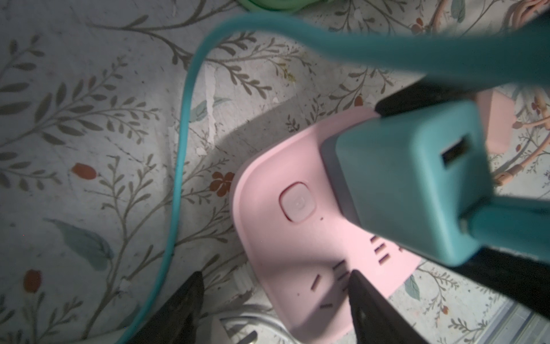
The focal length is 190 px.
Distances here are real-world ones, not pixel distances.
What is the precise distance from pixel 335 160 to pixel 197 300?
0.086 m

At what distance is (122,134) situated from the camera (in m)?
0.094

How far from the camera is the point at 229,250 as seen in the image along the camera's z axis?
0.360 ft

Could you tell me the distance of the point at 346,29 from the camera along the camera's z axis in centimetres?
12.8

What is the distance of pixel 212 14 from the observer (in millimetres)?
104

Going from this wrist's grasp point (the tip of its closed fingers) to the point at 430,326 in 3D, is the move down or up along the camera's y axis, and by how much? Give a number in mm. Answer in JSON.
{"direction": "down", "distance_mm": 69}

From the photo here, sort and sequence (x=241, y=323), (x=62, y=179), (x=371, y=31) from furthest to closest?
(x=371, y=31) > (x=241, y=323) > (x=62, y=179)

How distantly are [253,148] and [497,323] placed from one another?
0.925ft

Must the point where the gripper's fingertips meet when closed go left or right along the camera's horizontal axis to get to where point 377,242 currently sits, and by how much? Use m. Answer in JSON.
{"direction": "right", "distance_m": 0.054}

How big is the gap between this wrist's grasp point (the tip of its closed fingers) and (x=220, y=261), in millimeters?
34

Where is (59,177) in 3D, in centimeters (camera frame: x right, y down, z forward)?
(-9.7, 0.2, 8.7)

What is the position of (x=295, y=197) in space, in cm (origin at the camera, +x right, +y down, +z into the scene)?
(0.9, 1.1, 8.7)

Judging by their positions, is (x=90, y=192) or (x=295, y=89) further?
(x=295, y=89)

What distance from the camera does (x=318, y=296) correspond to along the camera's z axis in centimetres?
9.2

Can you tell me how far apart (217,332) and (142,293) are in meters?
0.042

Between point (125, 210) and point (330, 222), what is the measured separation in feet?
0.328

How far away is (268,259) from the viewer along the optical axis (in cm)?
8.6

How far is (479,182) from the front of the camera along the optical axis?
54 mm

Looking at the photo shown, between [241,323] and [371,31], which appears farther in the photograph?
[371,31]

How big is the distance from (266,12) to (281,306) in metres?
0.143

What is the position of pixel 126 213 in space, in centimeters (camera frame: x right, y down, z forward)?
(-7.3, 1.9, 9.5)

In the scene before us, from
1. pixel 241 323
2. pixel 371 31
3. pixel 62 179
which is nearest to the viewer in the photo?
pixel 62 179

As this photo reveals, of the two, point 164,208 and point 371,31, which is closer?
point 164,208

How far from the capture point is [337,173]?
0.088m

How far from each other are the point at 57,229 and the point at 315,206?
0.118 meters

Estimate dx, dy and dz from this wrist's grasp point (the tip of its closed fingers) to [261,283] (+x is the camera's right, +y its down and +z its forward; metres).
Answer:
(-0.005, -0.005, -0.009)

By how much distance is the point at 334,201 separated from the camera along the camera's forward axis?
0.093m
